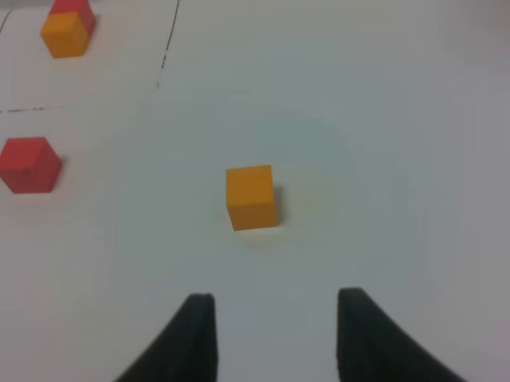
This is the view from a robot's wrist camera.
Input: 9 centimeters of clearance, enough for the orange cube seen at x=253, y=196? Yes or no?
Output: Yes.
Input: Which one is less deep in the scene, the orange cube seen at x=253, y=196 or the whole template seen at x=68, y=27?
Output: orange cube
